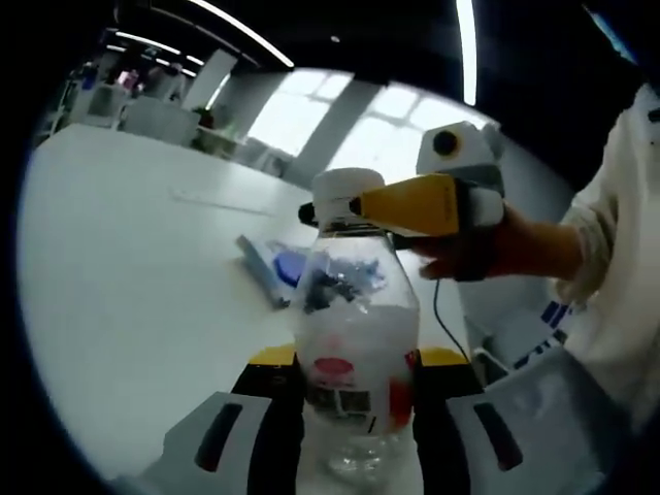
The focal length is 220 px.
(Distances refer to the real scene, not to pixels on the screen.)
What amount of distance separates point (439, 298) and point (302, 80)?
170.05 inches

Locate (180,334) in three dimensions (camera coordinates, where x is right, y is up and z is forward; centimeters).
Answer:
(-13.3, -6.3, 12.4)

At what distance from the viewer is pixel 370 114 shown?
262.7 cm

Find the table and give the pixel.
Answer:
(135, 279)

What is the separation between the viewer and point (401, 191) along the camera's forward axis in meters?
0.073

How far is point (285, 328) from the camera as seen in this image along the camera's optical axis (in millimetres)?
211

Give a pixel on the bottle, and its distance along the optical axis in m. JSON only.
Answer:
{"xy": [356, 341], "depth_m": 0.075}

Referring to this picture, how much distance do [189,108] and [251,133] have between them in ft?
6.339

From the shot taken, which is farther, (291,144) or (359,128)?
(291,144)

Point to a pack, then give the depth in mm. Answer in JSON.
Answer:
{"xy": [263, 270], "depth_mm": 249}

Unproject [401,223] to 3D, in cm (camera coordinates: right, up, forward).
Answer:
(1.8, 1.1, 7.4)

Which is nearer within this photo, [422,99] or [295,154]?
[422,99]

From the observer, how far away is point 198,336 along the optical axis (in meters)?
0.135

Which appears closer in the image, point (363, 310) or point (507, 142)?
point (363, 310)

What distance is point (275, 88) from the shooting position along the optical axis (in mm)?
3340

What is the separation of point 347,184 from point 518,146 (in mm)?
2997

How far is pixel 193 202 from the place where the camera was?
31.5cm

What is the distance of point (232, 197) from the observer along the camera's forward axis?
46.3 centimetres

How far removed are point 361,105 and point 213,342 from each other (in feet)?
11.122

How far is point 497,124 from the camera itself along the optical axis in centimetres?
193.7
